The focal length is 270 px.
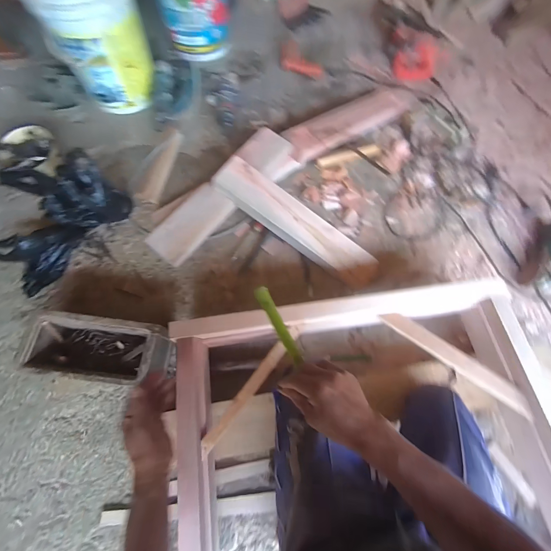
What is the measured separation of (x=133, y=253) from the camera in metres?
0.901

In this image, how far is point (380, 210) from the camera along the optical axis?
3.142ft

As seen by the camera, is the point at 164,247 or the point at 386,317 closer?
the point at 386,317

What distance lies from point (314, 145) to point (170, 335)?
758 millimetres

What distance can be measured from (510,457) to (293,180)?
99.8 cm

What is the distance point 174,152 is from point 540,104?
150.4cm

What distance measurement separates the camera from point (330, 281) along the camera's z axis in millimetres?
820

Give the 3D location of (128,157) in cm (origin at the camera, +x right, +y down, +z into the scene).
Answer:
(-58.0, -46.3, 109.7)

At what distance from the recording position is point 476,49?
51.61 inches

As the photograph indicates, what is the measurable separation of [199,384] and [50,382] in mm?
440

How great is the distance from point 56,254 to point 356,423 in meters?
0.947

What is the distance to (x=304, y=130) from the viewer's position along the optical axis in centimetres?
95.6

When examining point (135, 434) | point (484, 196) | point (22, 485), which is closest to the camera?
point (135, 434)

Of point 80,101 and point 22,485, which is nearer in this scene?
point 22,485

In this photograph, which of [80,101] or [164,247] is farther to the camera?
[80,101]

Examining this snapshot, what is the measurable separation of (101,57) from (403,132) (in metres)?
1.099

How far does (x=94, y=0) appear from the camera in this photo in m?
0.837

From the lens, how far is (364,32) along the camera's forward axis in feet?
4.497

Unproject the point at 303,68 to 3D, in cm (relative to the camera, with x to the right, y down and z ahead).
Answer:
(12.1, -89.1, 120.2)

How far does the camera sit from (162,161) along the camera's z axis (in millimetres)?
1005

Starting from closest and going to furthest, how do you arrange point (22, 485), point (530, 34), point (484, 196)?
point (22, 485)
point (484, 196)
point (530, 34)

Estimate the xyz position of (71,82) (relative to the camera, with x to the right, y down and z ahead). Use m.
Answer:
(-0.786, -0.742, 1.077)

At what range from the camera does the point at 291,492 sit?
0.456 m
